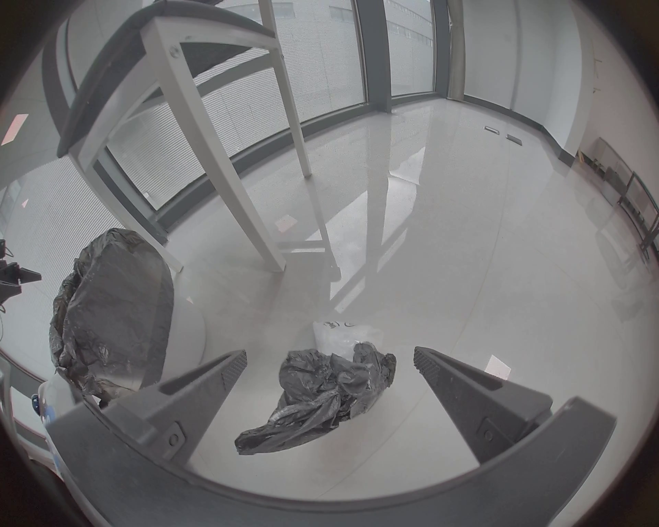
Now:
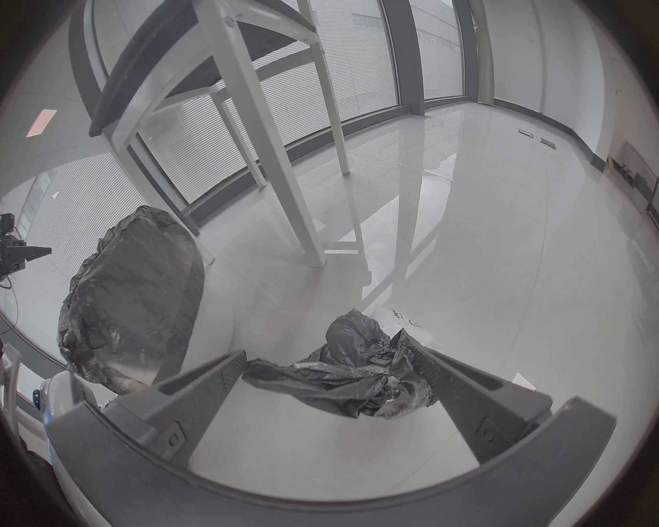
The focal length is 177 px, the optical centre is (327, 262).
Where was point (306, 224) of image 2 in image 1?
[263, 235]
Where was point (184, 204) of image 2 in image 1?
[151, 211]
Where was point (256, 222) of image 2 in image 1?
[222, 227]
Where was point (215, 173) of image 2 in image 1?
[180, 177]
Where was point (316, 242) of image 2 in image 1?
[273, 249]
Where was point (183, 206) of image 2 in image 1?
[150, 213]
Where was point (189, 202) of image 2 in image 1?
[156, 208]
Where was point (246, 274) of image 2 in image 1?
[214, 281]
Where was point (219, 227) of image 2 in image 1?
[187, 233]
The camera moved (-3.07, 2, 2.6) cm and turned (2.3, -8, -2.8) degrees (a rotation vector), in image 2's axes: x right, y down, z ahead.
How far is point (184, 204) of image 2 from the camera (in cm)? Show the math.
In image 1: (151, 211)
Lens distortion: too large to triangulate
Estimated depth ≈ 55.9 cm
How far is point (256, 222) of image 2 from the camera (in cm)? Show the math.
In image 1: (222, 227)
Lens distortion: too large to triangulate
Estimated depth ≈ 49.5 cm
